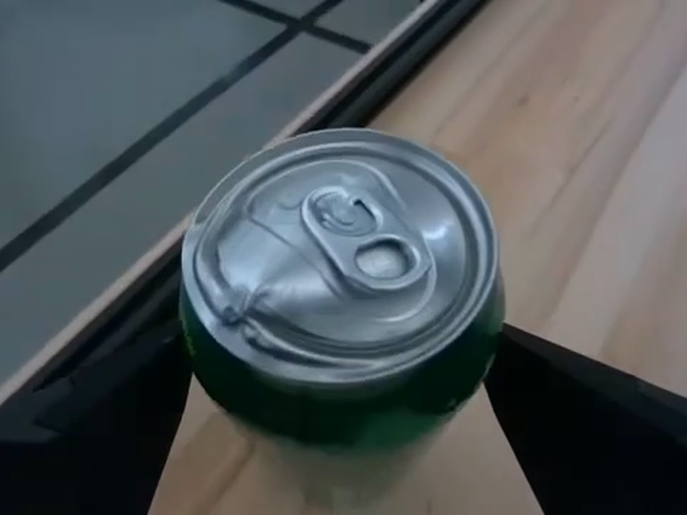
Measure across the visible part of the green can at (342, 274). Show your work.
Actual size ~ 5.8 cm
Edges: (342, 129), (342, 444)
Size in the image = 444 - 129 = 315 px
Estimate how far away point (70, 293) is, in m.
1.21
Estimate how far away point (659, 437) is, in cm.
6.0
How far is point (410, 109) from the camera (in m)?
0.28
